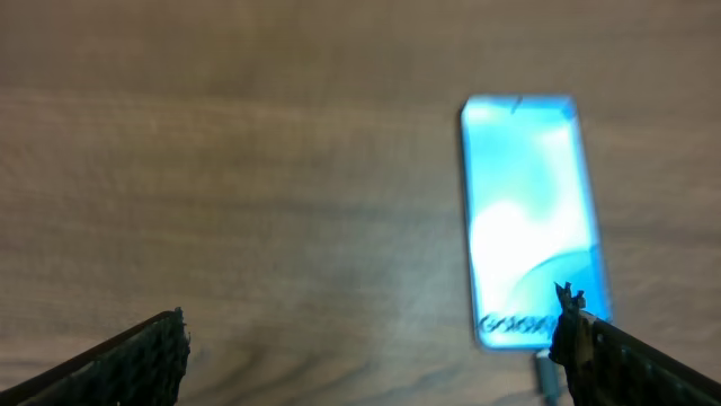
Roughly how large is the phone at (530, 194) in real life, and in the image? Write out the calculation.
Real size ≈ 16.5 cm
Edge pixels: (521, 96), (545, 348)
Size in pixels = √((545 − 521)² + (348 − 96)²) = 253 px
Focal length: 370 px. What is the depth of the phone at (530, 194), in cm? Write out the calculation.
Depth = focal length × real size / size in pixels = 370 × 16.5 / 253 = 24.1 cm
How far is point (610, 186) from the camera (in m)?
0.238
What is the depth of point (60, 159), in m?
0.247
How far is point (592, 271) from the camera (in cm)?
21.6
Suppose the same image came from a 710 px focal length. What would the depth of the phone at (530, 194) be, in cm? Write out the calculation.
Depth = focal length × real size / size in pixels = 710 × 16.5 / 253 = 46.3 cm
